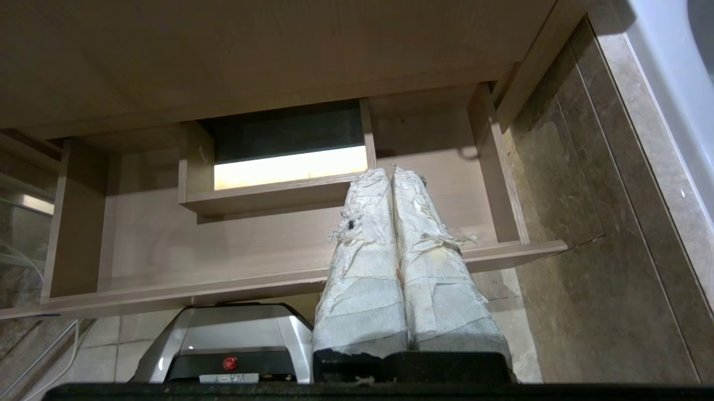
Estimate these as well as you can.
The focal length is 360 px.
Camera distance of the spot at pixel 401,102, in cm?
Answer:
Around 81.7cm.
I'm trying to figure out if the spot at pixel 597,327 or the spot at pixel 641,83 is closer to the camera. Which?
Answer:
The spot at pixel 641,83.
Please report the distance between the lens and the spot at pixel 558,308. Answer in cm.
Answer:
Around 78.7cm.
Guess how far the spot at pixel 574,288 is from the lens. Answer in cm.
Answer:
Around 71.3cm.
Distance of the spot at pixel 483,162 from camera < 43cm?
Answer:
No.
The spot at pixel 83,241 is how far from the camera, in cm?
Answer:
Around 78.9cm.
